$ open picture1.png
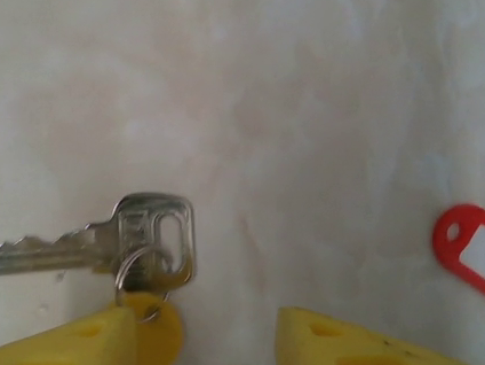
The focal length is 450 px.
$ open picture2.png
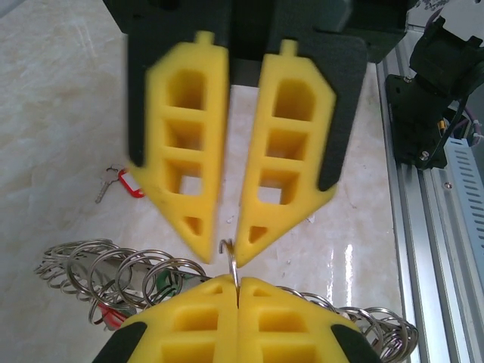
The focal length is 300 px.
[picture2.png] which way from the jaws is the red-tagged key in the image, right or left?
left
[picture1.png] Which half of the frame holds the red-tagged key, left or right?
right
